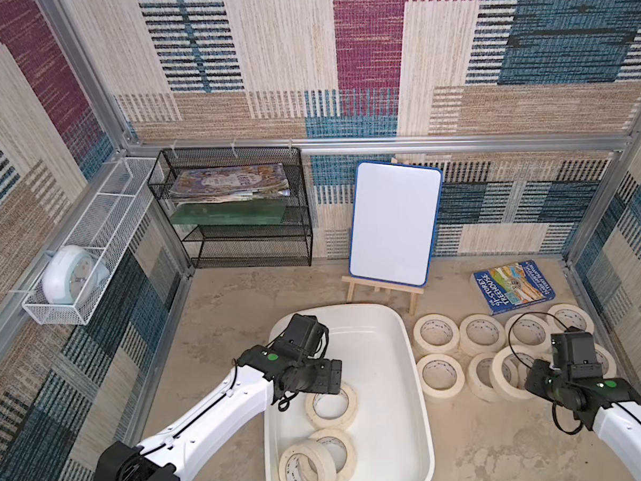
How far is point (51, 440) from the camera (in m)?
0.733
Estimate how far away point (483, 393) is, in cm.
92.9
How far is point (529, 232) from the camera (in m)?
1.218
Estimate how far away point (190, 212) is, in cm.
103.1
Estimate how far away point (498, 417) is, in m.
0.922
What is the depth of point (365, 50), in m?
0.817
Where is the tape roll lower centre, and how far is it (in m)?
(346, 474), 0.812 m
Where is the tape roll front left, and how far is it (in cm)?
(308, 477), 80.4 cm
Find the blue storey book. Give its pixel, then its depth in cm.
(506, 288), 113.3 cm
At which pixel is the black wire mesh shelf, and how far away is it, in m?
(235, 207), 1.062 m
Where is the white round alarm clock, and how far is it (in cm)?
(72, 273), 63.5 cm
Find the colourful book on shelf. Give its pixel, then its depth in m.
(251, 180), 0.876 m
